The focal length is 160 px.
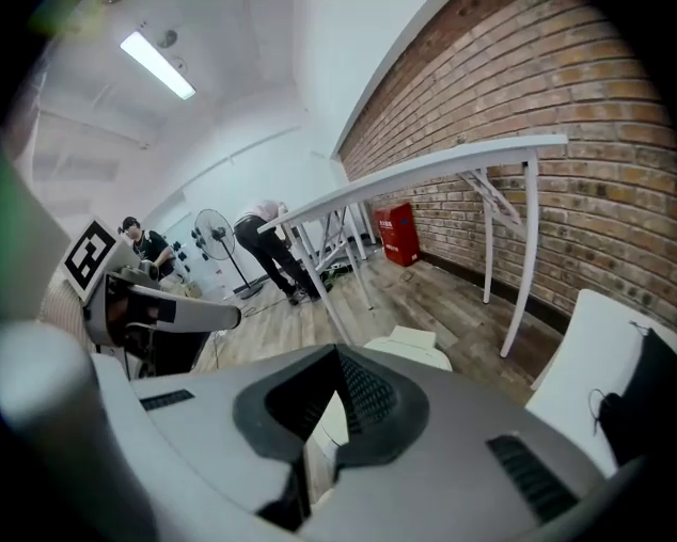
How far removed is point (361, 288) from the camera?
1.015 metres

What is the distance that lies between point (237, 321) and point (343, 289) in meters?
1.343

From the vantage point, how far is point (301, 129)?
2.023 meters

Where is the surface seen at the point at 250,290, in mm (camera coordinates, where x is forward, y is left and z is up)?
(2389, 1427, -325)

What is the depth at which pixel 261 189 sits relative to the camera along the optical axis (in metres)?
2.227

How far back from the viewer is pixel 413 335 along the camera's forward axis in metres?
0.342

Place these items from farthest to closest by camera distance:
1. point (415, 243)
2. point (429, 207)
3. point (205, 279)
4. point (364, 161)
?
point (205, 279) → point (364, 161) → point (415, 243) → point (429, 207)

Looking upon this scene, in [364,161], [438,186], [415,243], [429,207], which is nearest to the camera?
[438,186]

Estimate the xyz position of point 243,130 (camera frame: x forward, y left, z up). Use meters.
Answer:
(1.817, 1.529, 2.246)

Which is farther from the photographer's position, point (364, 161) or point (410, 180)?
point (364, 161)

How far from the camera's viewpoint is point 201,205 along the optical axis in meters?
2.061

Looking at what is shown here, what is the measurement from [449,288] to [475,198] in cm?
57.7

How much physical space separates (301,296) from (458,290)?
1.399 metres

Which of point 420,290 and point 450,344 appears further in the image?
point 420,290

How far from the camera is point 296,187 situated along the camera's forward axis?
2.335 m

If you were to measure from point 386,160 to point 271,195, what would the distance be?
1.862 metres

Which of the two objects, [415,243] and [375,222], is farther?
[375,222]

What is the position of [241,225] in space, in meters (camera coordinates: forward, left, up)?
(1.187, 0.809, 0.376)

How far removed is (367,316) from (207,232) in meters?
2.566

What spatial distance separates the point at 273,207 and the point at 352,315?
3.810 feet

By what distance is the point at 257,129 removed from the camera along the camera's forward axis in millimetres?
1870

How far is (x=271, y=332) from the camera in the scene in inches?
49.42

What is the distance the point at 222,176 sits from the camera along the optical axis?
2.005 meters
